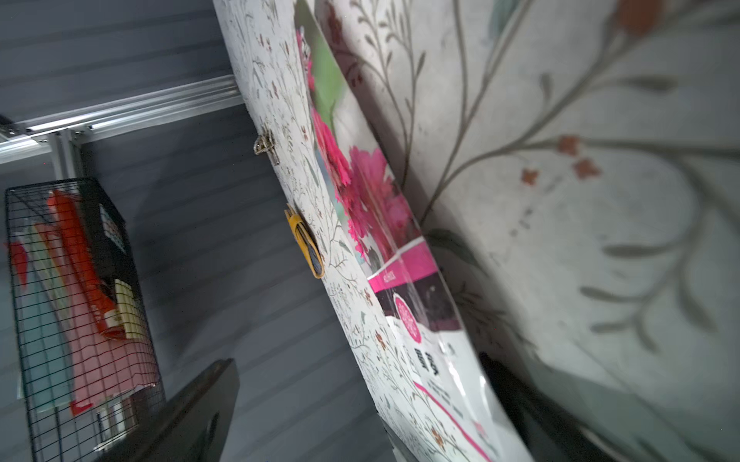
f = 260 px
Tell me the distance between the camera and pixel (199, 290). roughly 504 millimeters
Tell me the distance between the camera and pixel (290, 347). roughly 497 millimeters
Tell me the distance between the camera and pixel (279, 306). roughly 517 millimeters
Tell me the distance between the camera and pixel (504, 430). roughly 85 millimeters
Tell me the distance between the camera and pixel (461, 180). roughly 75 millimeters
Tell me the distance between the camera and pixel (325, 394). roughly 482 millimeters
